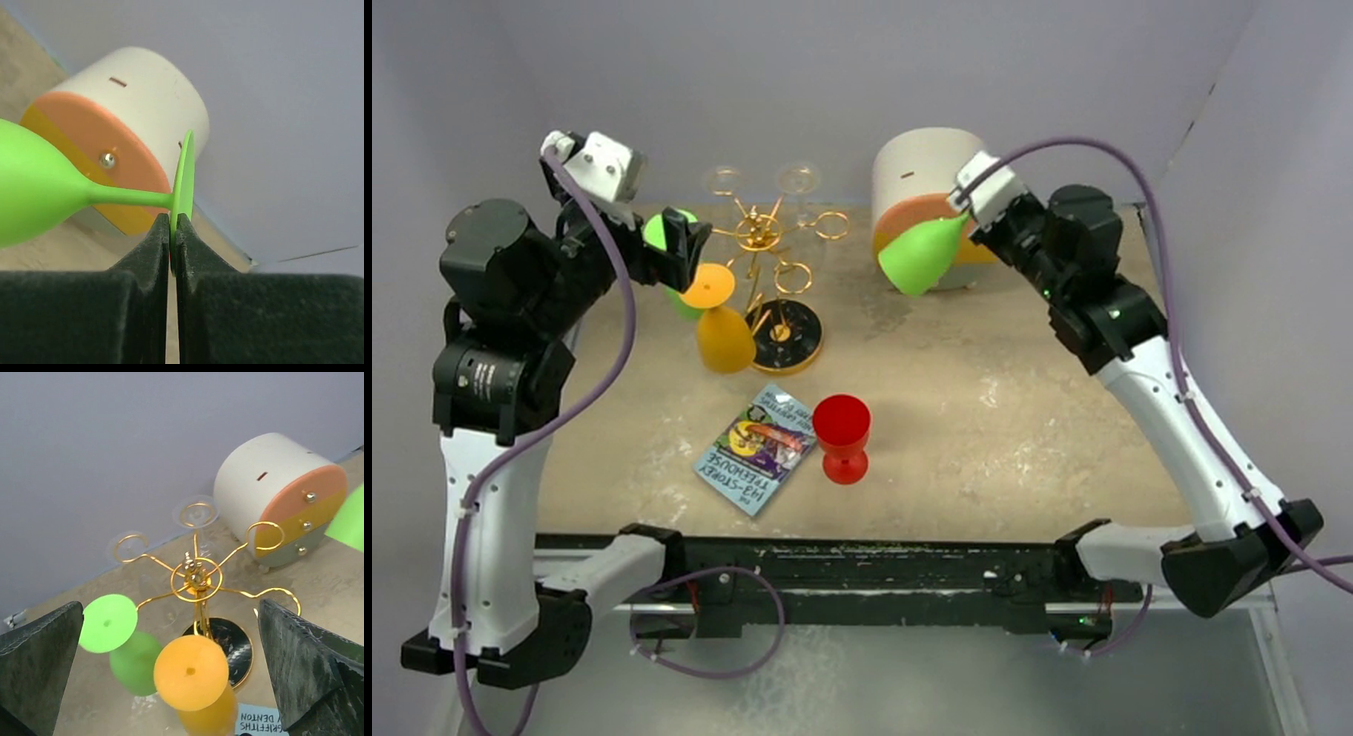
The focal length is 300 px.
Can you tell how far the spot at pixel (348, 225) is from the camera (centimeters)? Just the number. 60.8
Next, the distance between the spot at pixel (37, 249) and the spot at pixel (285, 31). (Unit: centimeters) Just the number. 49.9
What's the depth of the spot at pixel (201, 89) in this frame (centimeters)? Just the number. 54.3
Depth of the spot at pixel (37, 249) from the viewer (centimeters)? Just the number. 45.6
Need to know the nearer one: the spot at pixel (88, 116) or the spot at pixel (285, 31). spot at pixel (88, 116)
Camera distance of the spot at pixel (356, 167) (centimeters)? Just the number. 52.6
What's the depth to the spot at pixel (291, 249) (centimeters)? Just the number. 71.7
